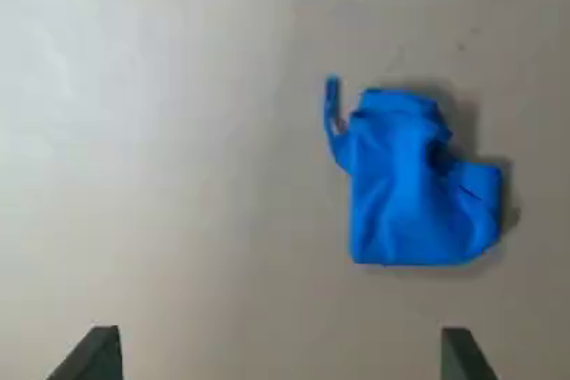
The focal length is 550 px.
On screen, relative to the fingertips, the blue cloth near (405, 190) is higher.
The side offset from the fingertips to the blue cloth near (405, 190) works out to 7.4 cm to the right.
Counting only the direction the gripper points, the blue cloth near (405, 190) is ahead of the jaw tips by 24.4 cm.
